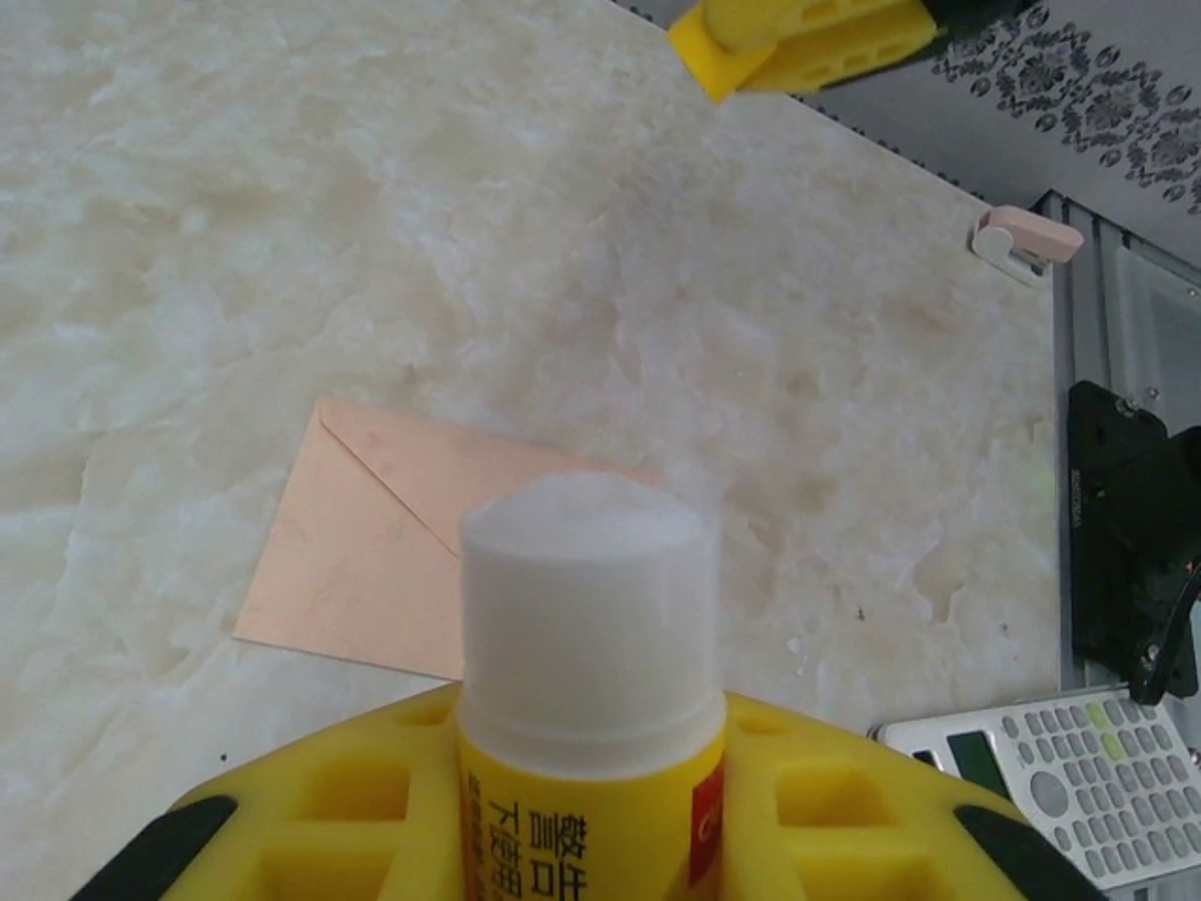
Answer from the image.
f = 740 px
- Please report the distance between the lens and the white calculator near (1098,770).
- 33.5 cm.
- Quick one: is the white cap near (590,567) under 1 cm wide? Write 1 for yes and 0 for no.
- 0
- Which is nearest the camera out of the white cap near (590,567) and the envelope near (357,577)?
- The white cap.
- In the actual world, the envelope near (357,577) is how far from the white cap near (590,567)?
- 25.7 cm.
